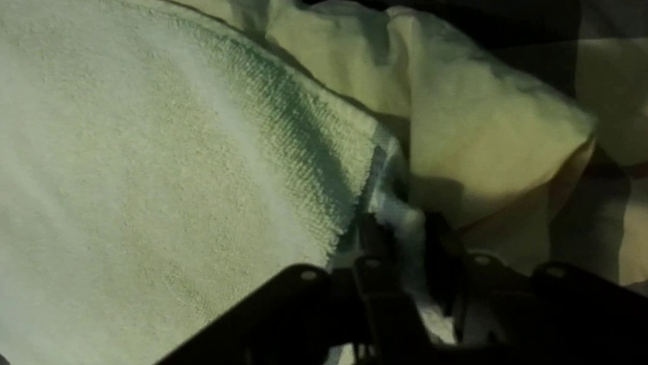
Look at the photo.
Prompt: Straight-line distance, the towel located at (111, 177) to the spot at pixel (604, 147)? Use a full sentence.
Response: The distance from the towel located at (111, 177) to the spot at pixel (604, 147) is 10.9 inches.

Prompt: How far away from the viewer does the spot at pixel (441, 175) sit? Use a full sentence.
Response: Measured from the camera, the spot at pixel (441, 175) is 6.4 inches away.

Prompt: Under 20 inches from the camera, the towel located at (111, 177)?
Response: Yes

Prompt: How distant is the spot at pixel (465, 55) from the spot at pixel (219, 167)? Use a full sentence.
Response: The vector from the spot at pixel (219, 167) to the spot at pixel (465, 55) has a length of 4.9 inches.

